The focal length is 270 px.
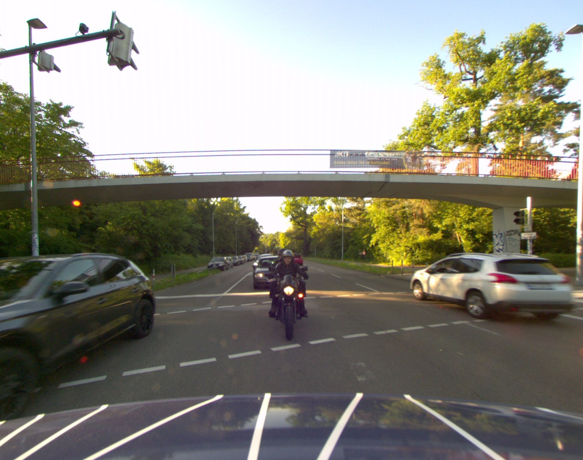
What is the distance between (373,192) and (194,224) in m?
29.7

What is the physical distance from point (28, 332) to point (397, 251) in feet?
96.4

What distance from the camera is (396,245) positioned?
28.5m

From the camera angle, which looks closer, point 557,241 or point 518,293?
point 518,293

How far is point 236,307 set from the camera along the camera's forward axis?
27.3ft

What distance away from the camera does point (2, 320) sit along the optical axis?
8.03ft

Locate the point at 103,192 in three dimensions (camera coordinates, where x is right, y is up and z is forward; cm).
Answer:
(-1049, 207, 1456)

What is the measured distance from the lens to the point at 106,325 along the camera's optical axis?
149 inches

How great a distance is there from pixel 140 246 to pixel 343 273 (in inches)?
619

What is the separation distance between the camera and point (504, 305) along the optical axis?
5.80 meters

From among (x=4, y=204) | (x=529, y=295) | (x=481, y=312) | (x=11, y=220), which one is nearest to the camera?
(x=529, y=295)

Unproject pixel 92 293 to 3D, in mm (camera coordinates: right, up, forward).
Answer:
(-3142, -994, 3950)

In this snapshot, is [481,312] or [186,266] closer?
[481,312]

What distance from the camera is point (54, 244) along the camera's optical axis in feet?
61.2

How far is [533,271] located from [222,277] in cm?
1780

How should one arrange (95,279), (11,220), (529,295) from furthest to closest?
1. (11,220)
2. (529,295)
3. (95,279)

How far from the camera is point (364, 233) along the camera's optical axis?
35.3 m

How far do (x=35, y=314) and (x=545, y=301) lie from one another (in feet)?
24.9

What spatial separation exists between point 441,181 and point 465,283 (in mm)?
9536

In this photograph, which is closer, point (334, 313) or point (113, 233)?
point (334, 313)

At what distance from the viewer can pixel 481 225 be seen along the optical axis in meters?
25.4

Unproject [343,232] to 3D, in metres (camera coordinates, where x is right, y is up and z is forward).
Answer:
(8.49, -0.59, 46.70)

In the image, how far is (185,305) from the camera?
8722mm
